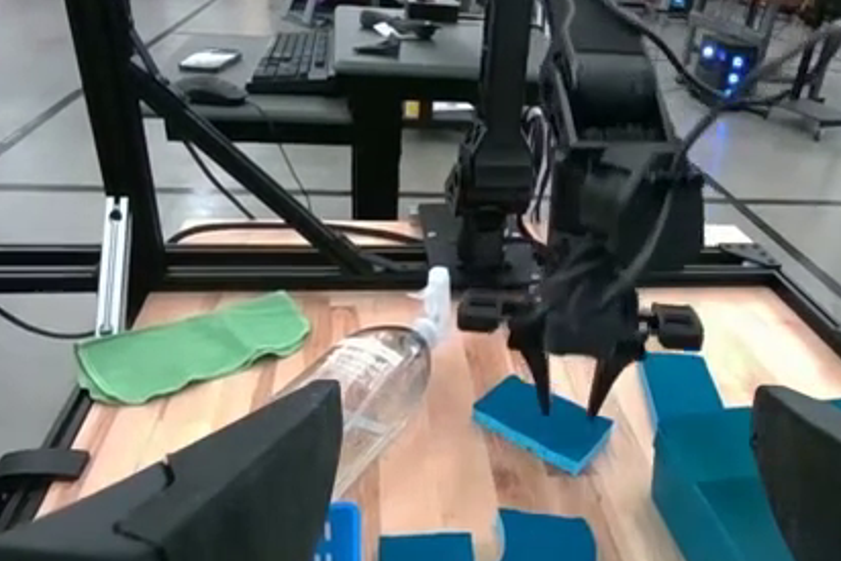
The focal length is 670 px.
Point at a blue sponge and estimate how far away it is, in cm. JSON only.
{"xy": [558, 435], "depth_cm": 55.4}
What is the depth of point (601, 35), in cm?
45.8
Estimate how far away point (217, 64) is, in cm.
128.6
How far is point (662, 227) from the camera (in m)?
0.40
